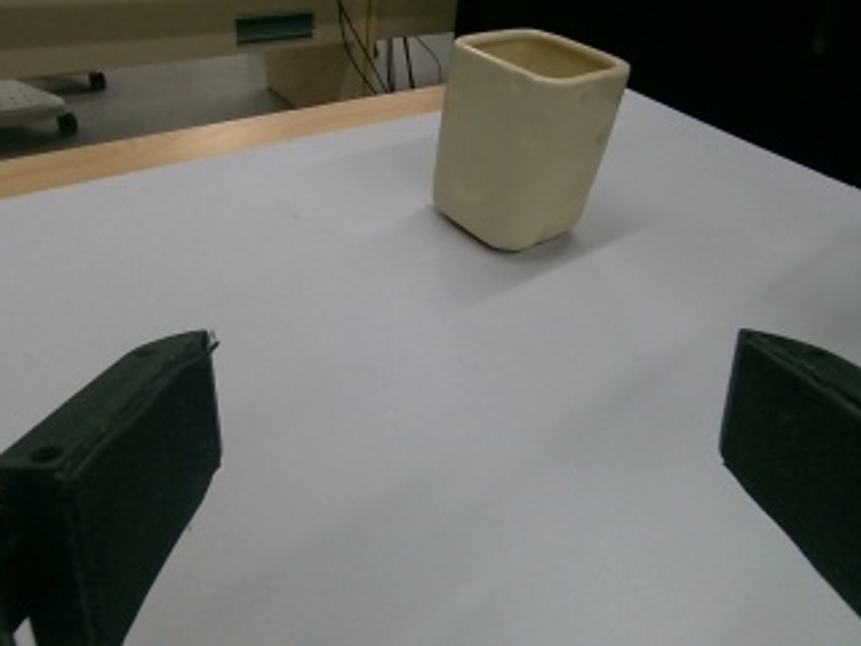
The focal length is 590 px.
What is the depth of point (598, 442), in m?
0.257
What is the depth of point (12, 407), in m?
0.237
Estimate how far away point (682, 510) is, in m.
0.236
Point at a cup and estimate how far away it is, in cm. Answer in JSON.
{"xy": [528, 133], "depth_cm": 30.5}
